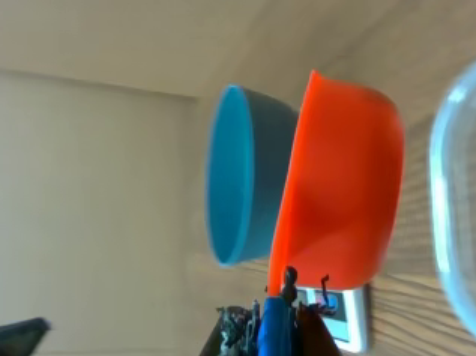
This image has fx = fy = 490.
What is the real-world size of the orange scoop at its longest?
52 mm

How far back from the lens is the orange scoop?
121 mm

